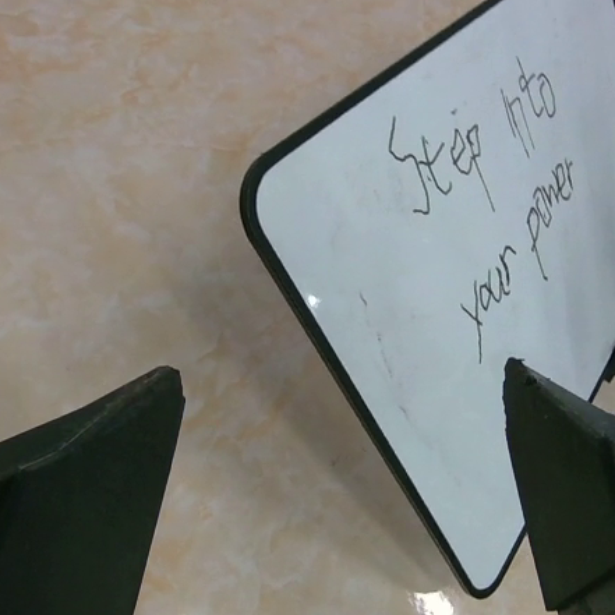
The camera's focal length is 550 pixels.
Q: Current distance from fingertips to the whiteboard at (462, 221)?
A: 7.4 inches.
